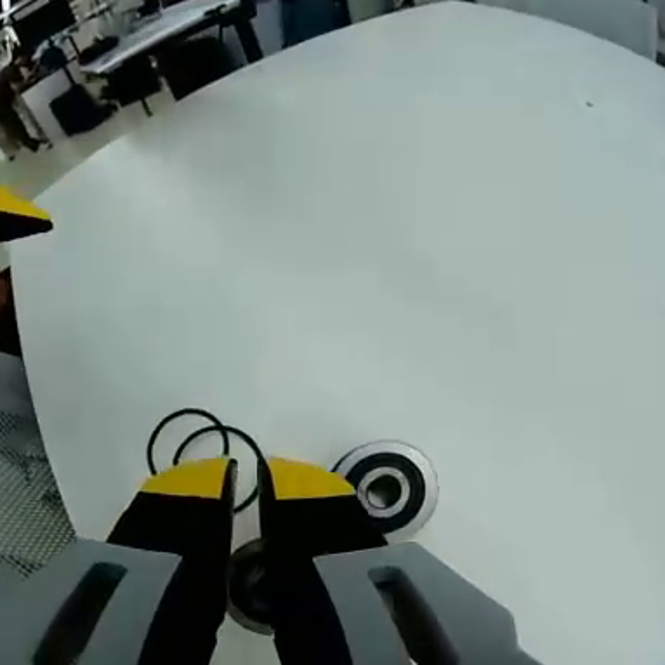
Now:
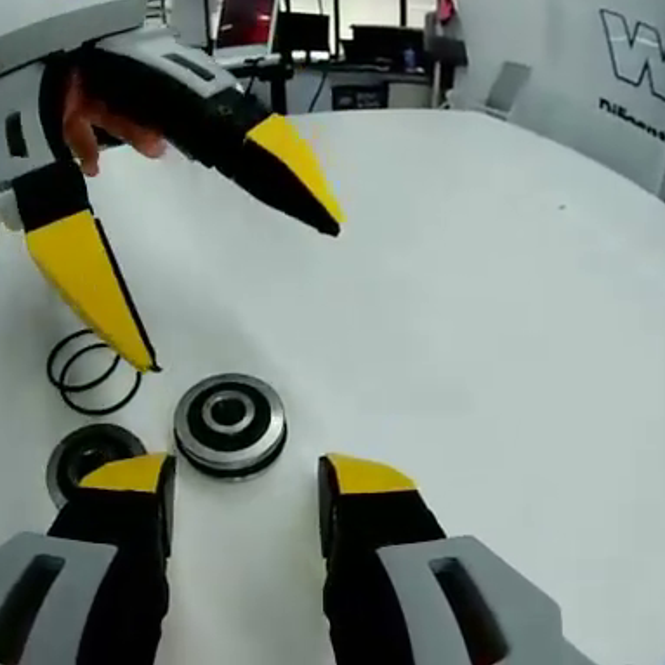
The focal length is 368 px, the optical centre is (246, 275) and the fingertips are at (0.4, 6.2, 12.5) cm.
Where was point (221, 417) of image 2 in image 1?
[380, 500]
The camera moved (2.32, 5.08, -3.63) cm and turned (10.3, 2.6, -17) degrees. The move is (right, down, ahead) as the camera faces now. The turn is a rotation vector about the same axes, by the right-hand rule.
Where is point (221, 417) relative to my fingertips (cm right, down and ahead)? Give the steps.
Same point in image 1: (380, 500)
Lens distortion: too large to triangulate
Depth by eye ≈ 13.1 cm
Right of the camera ≈ -1.0 cm
Down from the camera ≈ 5.3 cm
From the fingertips = (right, down, depth) − fingertips = (-1.0, 5.3, 13.1) − (0.4, 6.2, 12.5) = (-1.4, -0.9, 0.6) cm
Would the fingertips close on that exact spot? maybe
